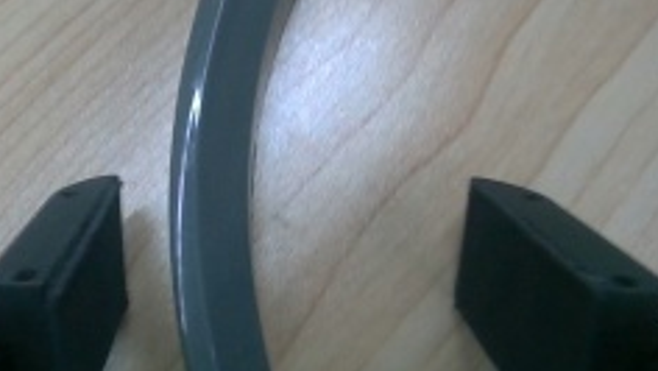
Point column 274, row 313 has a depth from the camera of 11 cm.
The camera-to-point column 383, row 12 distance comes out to 12 cm.
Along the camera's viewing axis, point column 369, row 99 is 12 cm out.
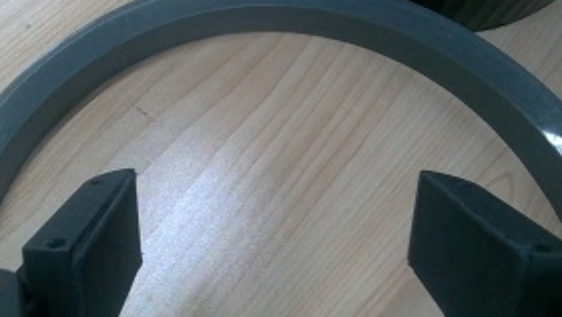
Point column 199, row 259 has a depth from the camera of 16 cm.
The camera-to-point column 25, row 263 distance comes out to 7 cm.
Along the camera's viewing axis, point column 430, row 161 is 19 cm out.
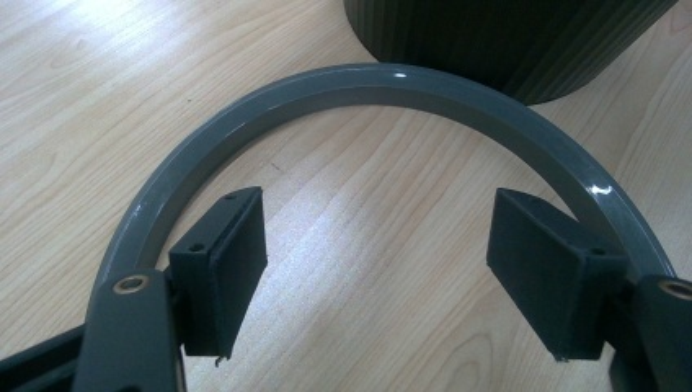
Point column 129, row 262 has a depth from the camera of 16 cm.
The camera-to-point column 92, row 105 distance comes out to 21 cm.
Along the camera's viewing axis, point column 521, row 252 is 9 cm out.
